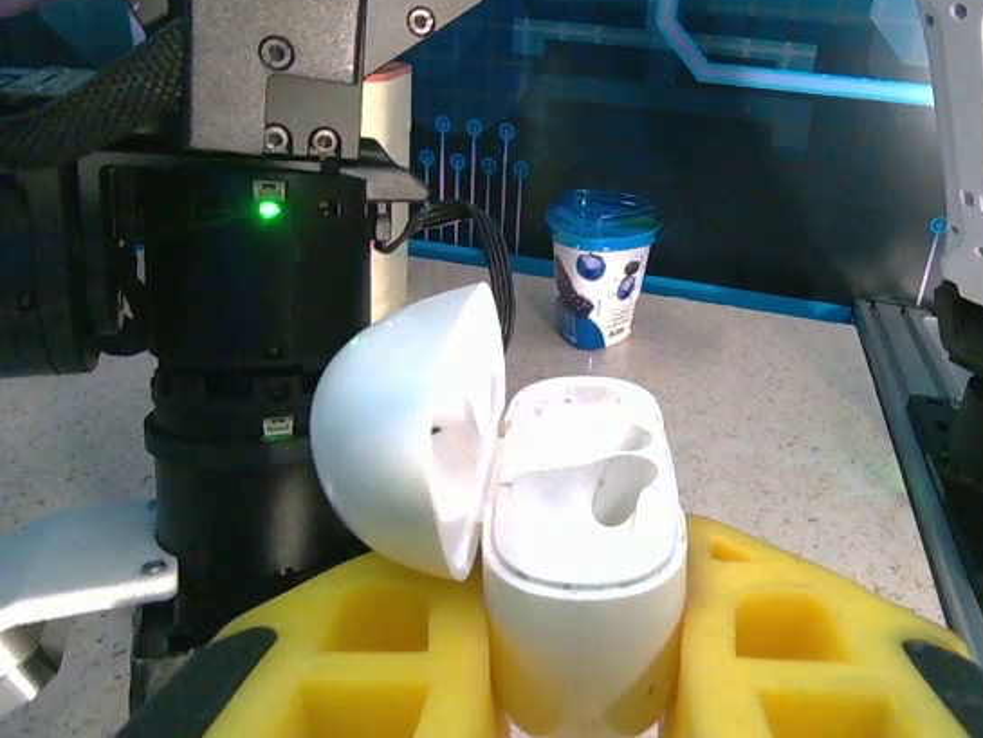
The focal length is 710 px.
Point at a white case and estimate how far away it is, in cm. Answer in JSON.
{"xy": [581, 585], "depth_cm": 6.0}
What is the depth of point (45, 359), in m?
0.155
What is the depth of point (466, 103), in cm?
74.6
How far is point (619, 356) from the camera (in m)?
0.558
